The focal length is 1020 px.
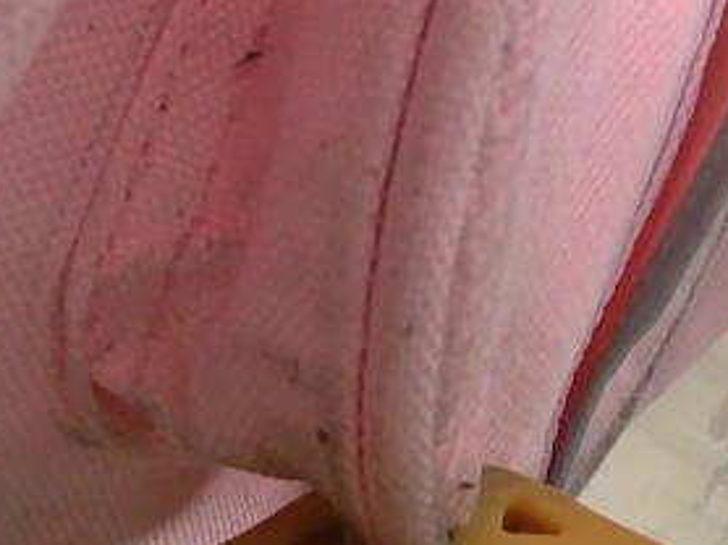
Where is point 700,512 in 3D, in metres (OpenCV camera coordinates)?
(0.172, 0.121, 0.528)

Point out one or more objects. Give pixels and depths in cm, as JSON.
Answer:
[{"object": "student bag", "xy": [242, 3], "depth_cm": 8.0}]

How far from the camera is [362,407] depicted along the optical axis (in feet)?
0.241

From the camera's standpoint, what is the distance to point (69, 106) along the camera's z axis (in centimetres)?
7.9

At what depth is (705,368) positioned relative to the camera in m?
0.446

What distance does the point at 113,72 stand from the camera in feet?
0.265

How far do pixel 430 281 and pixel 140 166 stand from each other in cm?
2.9

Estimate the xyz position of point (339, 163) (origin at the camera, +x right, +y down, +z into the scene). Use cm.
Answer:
(-0.2, -0.8, 7.2)

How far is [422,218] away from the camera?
0.224ft

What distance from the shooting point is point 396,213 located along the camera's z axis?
6.9 cm

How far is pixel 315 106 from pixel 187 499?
52 millimetres

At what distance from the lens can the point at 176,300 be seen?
8.6 cm

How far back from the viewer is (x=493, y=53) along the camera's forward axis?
6.6 centimetres

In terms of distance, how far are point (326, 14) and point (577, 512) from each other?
0.044 metres

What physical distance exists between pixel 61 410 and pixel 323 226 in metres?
0.035
